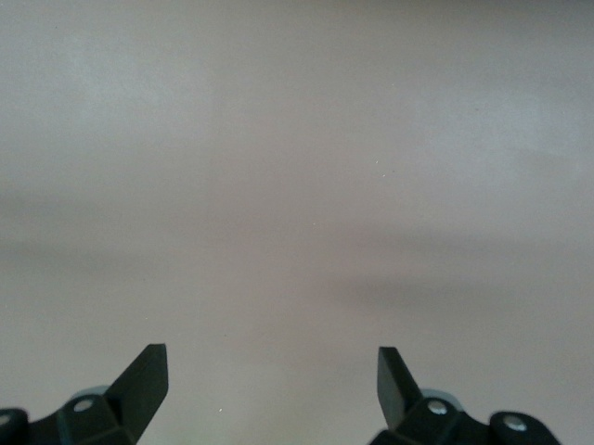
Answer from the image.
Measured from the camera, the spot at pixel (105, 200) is 0.532 m away.
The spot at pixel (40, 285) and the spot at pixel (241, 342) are 0.328 m apart.
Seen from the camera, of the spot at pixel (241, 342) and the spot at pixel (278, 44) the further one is the spot at pixel (241, 342).
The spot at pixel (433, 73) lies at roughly 0.512 m from the camera.
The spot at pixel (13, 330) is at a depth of 0.571 m.
